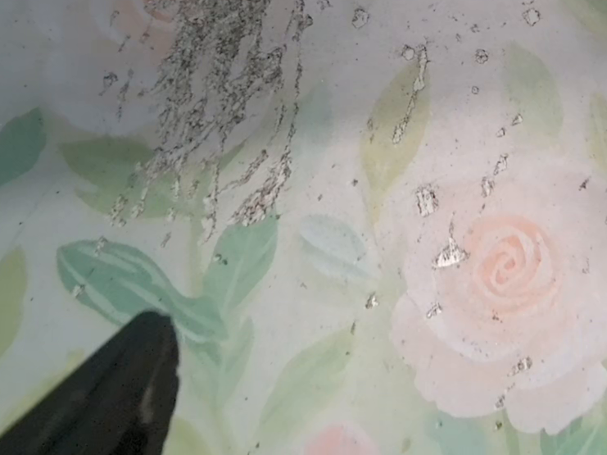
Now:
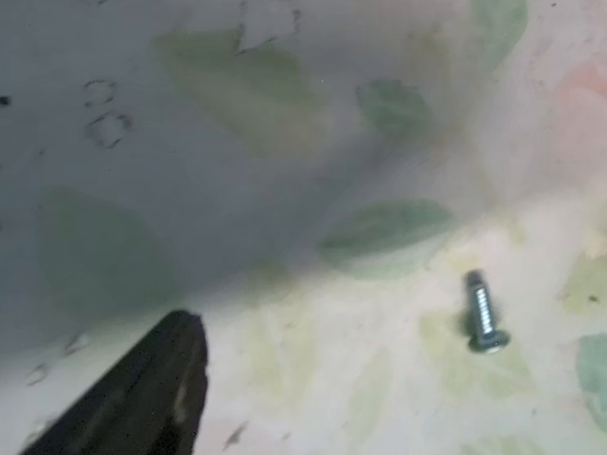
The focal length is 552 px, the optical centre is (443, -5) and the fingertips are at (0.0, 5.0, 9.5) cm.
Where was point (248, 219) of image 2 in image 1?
[589, 71]
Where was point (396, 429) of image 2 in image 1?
out of view
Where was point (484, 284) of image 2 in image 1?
out of view
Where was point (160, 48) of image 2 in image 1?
out of view
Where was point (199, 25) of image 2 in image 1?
out of view
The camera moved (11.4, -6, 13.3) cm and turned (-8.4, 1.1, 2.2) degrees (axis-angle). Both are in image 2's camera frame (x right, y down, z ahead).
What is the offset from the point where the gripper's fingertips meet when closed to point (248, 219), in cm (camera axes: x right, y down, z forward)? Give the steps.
Same point in image 1: (589, 71)
Lens distortion: small
Without the rotation = (589, 71) rotated by (8.4, -1.1, -2.2) degrees = (578, -16)
Disparity in x = 578 − 248 = 330 px
Pixels from centre = 578 − 443 = 135 px
Depth = (focal length × move right − pixels from centre × move ahead) / disparity = (552 × 11.4 − 135 × 13.3) / 330 = (6292.8 − 1795.5) / 330 = 4497.3 / 330 = 13.6 cm
Right of the camera ≈ -4.8 cm
Down from the camera ≈ 5.1 cm
Offset = (right, down, depth) − fingertips = (-4.8, 5.1, 13.6) − (0.0, 5.0, 9.5) = (-4.8, 0.1, 4.1) cm
Between the fingers? no
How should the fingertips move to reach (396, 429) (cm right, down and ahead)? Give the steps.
Same point in image 1: out of view, so can't triangulate
Estimated depth ≈ 14.7 cm
Right of the camera ≈ -1.2 cm
Down from the camera ≈ 10.8 cm
Offset = (right, down, depth) − fingertips = (-1.2, 10.8, 14.7) − (0.0, 5.0, 9.5) = (-1.2, 5.8, 5.2) cm
Between the fingers? no
